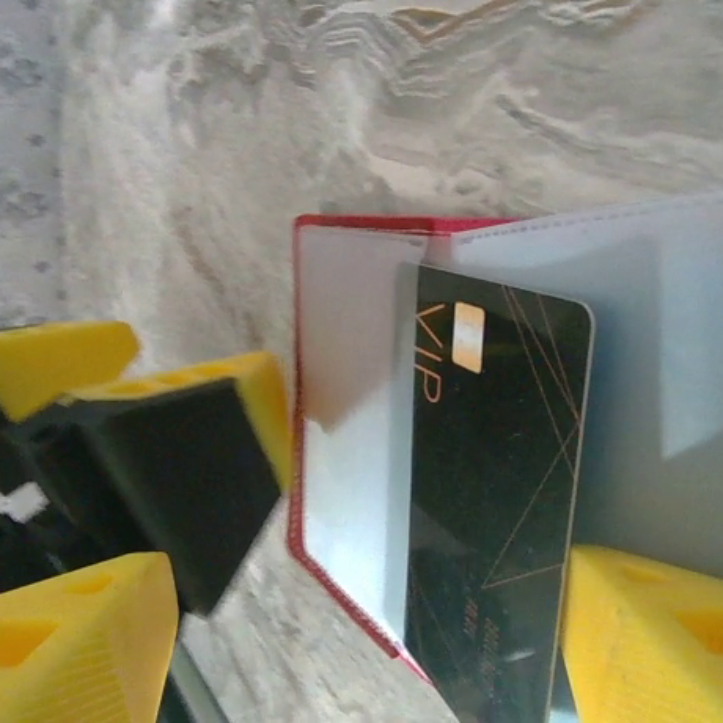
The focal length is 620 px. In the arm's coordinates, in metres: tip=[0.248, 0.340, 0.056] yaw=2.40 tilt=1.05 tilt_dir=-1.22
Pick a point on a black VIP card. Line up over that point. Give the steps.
Black VIP card: pixel (499, 488)
Spot straight below the gripper: (487, 544)
Error right in the picture ≈ 0.003 m
Error up in the picture ≈ 0.011 m
Picture right, in the arm's axes = (cos(yaw), sin(yaw)) = (cos(2.40), sin(2.40)) = (-0.737, 0.675)
Picture up, in the arm's axes = (-sin(yaw), cos(yaw)) = (-0.675, -0.737)
Move = error right × picture right + error up × picture up = 0.003 × (-0.737, 0.675) + 0.011 × (-0.675, -0.737) = (-0.010, -0.006) m
New position = tip + move = (0.248, 0.340) + (-0.010, -0.006) = (0.238, 0.334) m
Length of the move = √((-0.010)² + (-0.006)²) = 0.012 m
Lined up already (within 0.02 m)? 0.012 < 0.02, so yes
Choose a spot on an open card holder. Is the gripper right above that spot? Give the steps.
Open card holder: pixel (703, 330)
Spot straight below the gripper: (487, 544)
Error right in the picture ≈ 0.033 m
Error up in the picture ≈ 0.037 m
Picture right, in the arm's axes = (cos(yaw), sin(yaw)) = (cos(2.40), sin(2.40)) = (-0.737, 0.675)
Picture up, in the arm's axes = (-sin(yaw), cos(yaw)) = (-0.675, -0.737)
Move = error right × picture right + error up × picture up = 0.033 × (-0.737, 0.675) + 0.037 × (-0.675, -0.737) = (-0.049, -0.005) m
New position = tip + move = (0.248, 0.340) + (-0.049, -0.005) = (0.199, 0.335) m
Length of the move = √((-0.049)² + (-0.005)²) = 0.049 m
Lined up (within 0.02 m)? 0.049 ≥ 0.02, so no
